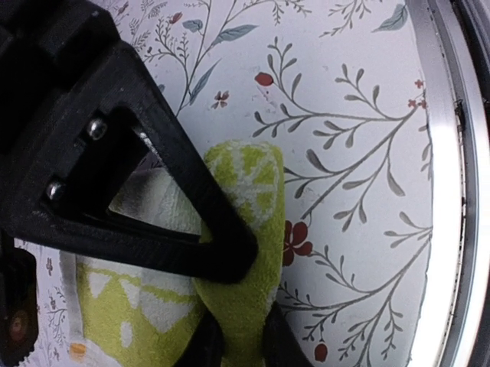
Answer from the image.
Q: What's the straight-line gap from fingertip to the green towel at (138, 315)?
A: 2.1 inches
